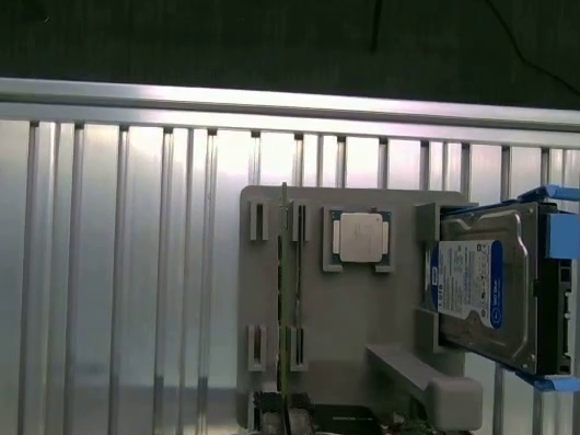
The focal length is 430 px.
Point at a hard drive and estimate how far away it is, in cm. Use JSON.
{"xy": [499, 263], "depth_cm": 27.9}
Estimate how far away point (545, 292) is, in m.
0.247
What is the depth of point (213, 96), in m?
0.394
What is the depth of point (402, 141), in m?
0.403
